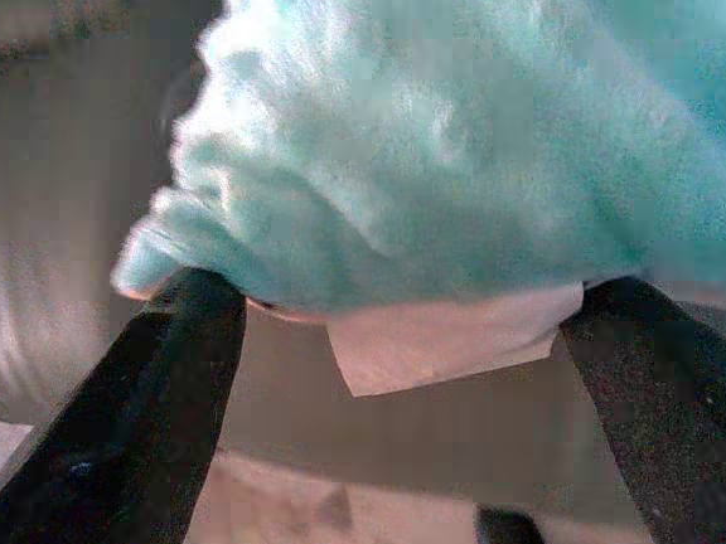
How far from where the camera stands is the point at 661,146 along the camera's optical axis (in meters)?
0.07

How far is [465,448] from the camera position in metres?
0.18

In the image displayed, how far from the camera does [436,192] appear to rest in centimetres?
7.2

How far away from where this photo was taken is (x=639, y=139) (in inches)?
2.58

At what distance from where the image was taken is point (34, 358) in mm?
257

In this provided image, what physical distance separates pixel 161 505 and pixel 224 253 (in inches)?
1.51

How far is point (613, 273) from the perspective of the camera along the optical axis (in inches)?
3.06

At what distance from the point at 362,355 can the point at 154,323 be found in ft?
0.15

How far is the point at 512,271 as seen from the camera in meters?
0.08

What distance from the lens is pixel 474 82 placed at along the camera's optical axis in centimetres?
6.7

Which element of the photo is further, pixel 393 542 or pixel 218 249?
pixel 393 542

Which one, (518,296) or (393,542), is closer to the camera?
(518,296)

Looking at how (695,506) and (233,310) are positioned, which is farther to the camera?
(233,310)

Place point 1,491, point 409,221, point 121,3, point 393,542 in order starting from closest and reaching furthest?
point 1,491, point 409,221, point 121,3, point 393,542

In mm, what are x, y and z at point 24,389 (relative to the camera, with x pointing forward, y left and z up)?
(266, 175, -61)

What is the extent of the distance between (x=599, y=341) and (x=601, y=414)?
0.01 m

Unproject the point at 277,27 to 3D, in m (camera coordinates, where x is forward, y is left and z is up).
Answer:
(0.077, 0.013, 0.037)

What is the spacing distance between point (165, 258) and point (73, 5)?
28.5 cm

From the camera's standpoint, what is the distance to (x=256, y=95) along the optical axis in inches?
3.13

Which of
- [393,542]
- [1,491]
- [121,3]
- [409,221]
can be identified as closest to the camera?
[1,491]

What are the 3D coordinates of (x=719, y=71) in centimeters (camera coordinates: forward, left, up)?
(6.5, -4.7, 2.7)

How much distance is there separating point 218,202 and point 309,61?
0.03 metres

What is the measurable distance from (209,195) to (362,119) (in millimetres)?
30
